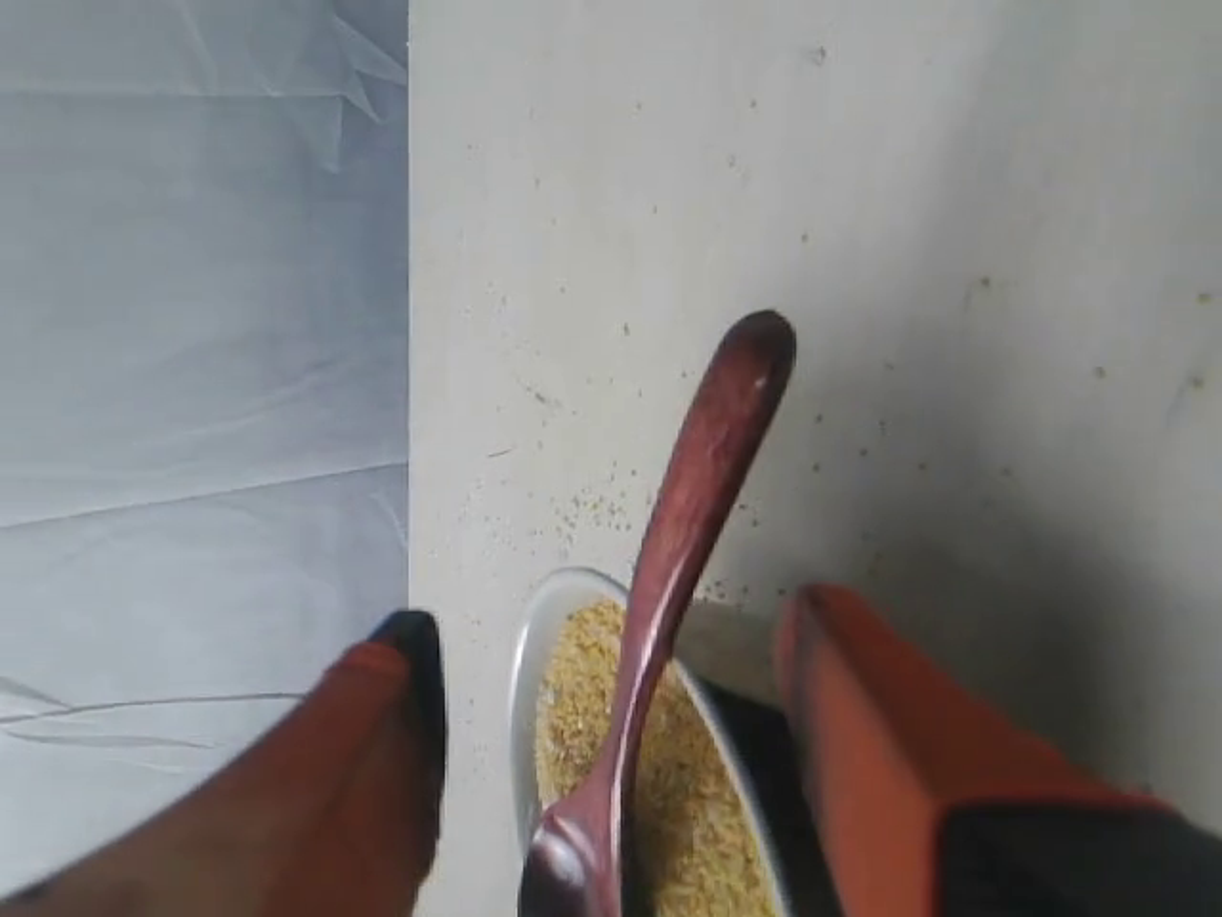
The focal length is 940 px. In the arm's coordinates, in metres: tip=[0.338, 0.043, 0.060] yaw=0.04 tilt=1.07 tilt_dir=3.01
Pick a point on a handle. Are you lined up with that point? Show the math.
Handle: pixel (749, 371)
Going straight down, the gripper lands at: (1053, 575)
Error right in the image: about -0.011 m
Error up in the image: about 0.037 m
Image right, in the arm's axes = (cos(yaw), sin(yaw)) = (cos(0.04), sin(0.04)) = (0.999, 0.040)
Image up, in the arm's axes = (-sin(yaw), cos(yaw)) = (-0.040, 0.999)
Move = error right * image right + error up * image up = -0.011 * (0.999, 0.040) + 0.037 * (-0.040, 0.999) = (-0.012, 0.037) m
New position = tip + move = (0.338, 0.043) + (-0.012, 0.037) = (0.326, 0.080) m
Distance to move = sqrt((-0.012)^2 + 0.037^2) = 0.039 m
Lined up (within 0.02 m)? 0.039 >= 0.02, so no
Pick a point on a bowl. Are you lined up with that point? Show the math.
Bowl: pixel (569, 591)
Going straight down, the gripper lands at: (1053, 575)
Error right in the image: about -0.085 m
Error up in the image: about -0.026 m
Image right, in the arm's axes = (cos(yaw), sin(yaw)) = (cos(0.04), sin(0.04)) = (0.999, 0.040)
Image up, in the arm's axes = (-sin(yaw), cos(yaw)) = (-0.040, 0.999)
Move = error right * image right + error up * image up = -0.085 * (0.999, 0.040) + (-0.026) * (-0.040, 0.999) = (-0.084, -0.029) m
New position = tip + move = (0.338, 0.043) + (-0.084, -0.029) = (0.254, 0.014) m
Distance to move = sqrt((-0.084)^2 + (-0.029)^2) = 0.089 m
Lined up (within 0.02 m)? 0.089 >= 0.02, so no
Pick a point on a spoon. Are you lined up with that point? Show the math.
Spoon: pixel (579, 868)
Going straight down, the gripper lands at: (1053, 575)
Error right in the image: about -0.068 m
Error up in the image: about -0.083 m
Image right, in the arm's axes = (cos(yaw), sin(yaw)) = (cos(0.04), sin(0.04)) = (0.999, 0.040)
Image up, in the arm's axes = (-sin(yaw), cos(yaw)) = (-0.040, 0.999)
Move = error right * image right + error up * image up = -0.068 * (0.999, 0.040) + (-0.083) * (-0.040, 0.999) = (-0.065, -0.086) m
New position = tip + move = (0.338, 0.043) + (-0.065, -0.086) = (0.273, -0.043) m
Distance to move = sqrt((-0.065)^2 + (-0.086)^2) = 0.108 m
Lined up (within 0.02 m)? 0.108 >= 0.02, so no
